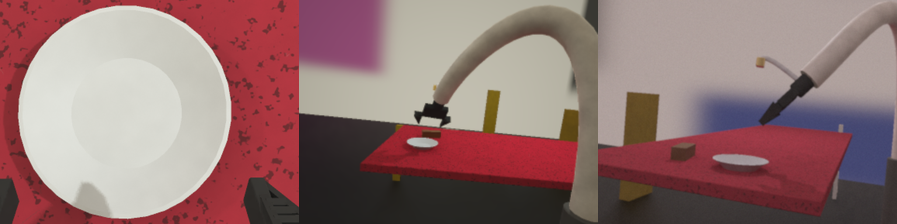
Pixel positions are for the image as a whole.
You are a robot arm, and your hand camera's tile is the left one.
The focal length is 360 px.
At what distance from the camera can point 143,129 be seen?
0.856 ft

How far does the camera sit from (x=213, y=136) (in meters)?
0.243

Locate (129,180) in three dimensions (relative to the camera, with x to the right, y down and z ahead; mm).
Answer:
(-14, 48, 253)

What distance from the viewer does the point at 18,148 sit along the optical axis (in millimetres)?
270

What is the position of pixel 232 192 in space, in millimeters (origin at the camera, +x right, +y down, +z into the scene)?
(59, 57, 256)

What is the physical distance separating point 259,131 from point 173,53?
82mm

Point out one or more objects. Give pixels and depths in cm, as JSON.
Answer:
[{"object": "plate", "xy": [124, 112], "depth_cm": 26.3}]

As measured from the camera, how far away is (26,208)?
26.5cm

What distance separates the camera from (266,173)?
10.07 inches

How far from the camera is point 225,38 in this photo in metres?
0.268

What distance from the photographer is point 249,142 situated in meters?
0.259

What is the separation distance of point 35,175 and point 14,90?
0.218ft

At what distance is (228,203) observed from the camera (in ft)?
0.838
